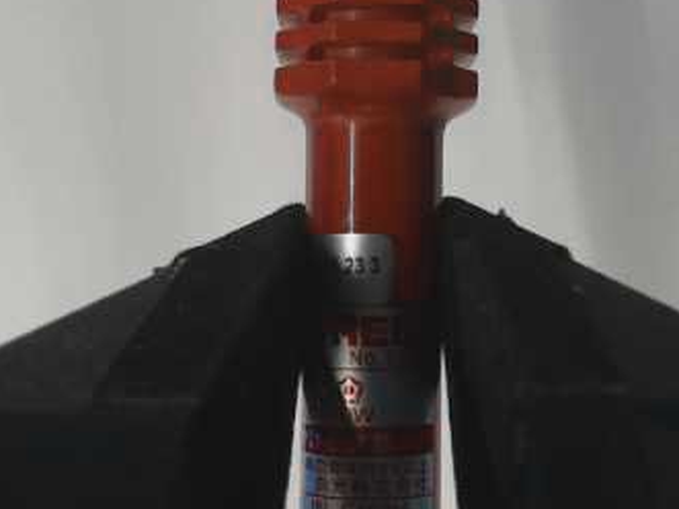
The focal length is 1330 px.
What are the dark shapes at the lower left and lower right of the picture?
The gripper's black fingers
Judging from the image, how far is the spot at pixel (554, 187) from the point seen at (372, 27)?
approx. 8.1cm
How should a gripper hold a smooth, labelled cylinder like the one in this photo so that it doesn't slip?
Grip it firmly and evenly from both sides, without squeezing harder than needed.
Give an estimate of the distance between the spot at pixel (130, 132) and the spot at pixel (87, 218).
approx. 1.7cm
Straight-line distance, the spot at pixel (345, 434) to the spot at pixel (634, 130)?
approx. 9.3cm
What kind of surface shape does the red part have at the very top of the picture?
It has raised ridges with grooves between them, running around it in horizontal bands.
